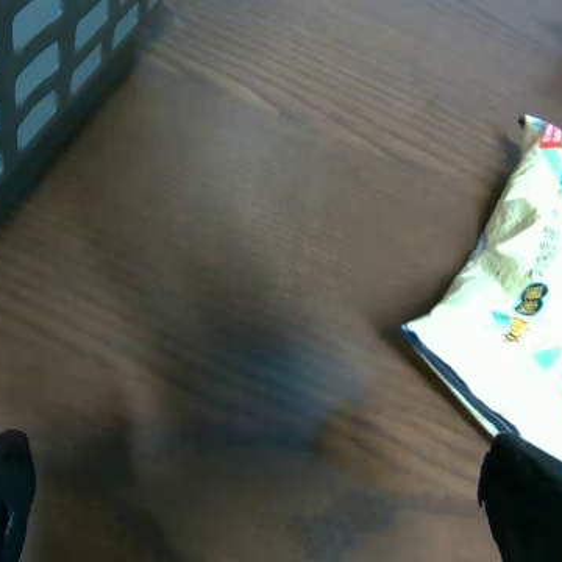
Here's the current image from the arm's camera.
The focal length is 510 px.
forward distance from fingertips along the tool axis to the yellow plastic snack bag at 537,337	4 inches
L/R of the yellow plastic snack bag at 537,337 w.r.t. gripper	right
